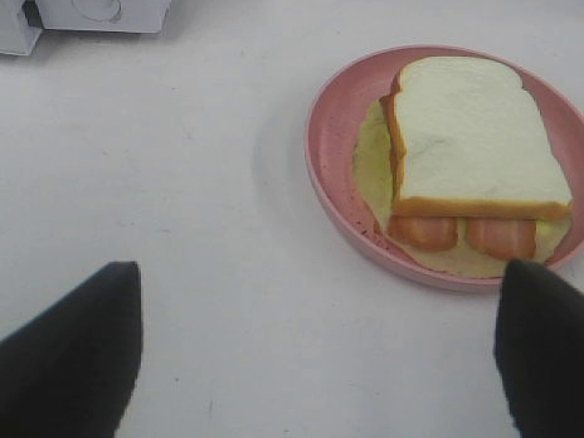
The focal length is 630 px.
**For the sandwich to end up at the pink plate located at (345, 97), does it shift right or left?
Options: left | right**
left

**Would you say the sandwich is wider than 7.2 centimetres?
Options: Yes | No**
Yes

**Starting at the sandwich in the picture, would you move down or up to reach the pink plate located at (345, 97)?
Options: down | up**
up

